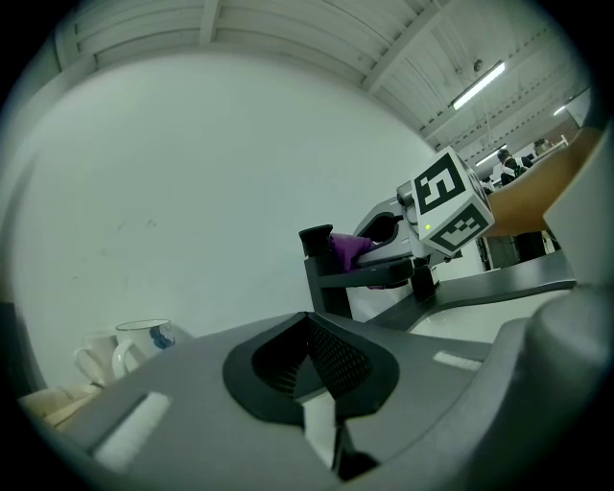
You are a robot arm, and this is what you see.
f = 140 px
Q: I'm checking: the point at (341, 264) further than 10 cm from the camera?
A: Yes
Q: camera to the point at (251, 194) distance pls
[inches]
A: 10.2 in
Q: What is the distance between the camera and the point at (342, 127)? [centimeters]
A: 48.9 cm
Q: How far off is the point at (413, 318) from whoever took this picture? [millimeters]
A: 212 mm
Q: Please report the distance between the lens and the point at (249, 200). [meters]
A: 0.254 m
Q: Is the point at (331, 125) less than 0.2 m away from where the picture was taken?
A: No
